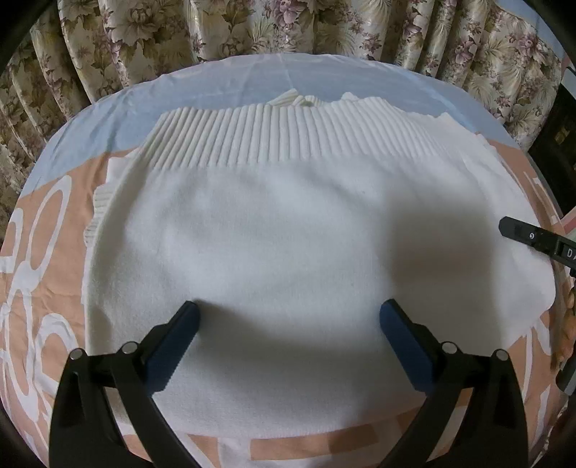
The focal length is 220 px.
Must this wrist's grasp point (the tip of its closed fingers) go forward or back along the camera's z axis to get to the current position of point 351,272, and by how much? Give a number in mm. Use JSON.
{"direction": "back", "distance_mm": 20}

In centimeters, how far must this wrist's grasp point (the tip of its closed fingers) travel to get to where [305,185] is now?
6.7

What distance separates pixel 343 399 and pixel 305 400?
0.061ft

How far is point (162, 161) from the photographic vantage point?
143mm

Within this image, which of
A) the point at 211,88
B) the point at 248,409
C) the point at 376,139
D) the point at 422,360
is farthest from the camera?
the point at 211,88

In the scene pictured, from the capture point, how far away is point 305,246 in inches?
4.62

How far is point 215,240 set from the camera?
0.390ft

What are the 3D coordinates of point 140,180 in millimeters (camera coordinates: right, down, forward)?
(-107, -41, 131)

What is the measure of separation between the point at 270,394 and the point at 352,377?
0.133 feet

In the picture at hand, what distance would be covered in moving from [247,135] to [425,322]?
0.18 metres

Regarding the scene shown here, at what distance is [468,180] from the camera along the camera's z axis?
0.14 m

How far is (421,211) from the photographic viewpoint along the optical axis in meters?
0.13

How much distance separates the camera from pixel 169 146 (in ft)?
0.50

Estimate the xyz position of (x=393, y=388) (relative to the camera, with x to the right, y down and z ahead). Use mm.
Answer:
(55, 80, 86)

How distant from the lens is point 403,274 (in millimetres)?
111

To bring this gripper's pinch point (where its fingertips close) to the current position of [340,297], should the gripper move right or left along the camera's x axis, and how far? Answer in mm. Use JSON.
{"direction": "right", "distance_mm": 26}

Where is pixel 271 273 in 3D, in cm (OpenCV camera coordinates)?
(-0.9, 1.8, 11.1)

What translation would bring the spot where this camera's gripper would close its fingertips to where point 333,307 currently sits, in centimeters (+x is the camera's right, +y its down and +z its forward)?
(2.3, 0.0, -2.6)

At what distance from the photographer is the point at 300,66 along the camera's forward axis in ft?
0.90

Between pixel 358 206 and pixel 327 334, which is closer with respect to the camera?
pixel 327 334

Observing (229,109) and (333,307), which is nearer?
(333,307)

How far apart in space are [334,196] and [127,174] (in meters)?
0.14

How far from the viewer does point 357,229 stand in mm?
120

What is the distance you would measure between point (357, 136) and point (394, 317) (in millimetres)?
139

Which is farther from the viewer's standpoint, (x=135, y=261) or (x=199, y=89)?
(x=199, y=89)

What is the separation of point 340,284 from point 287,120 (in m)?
0.14

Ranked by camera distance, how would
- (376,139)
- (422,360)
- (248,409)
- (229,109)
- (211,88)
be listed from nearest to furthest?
(422,360) → (248,409) → (376,139) → (229,109) → (211,88)
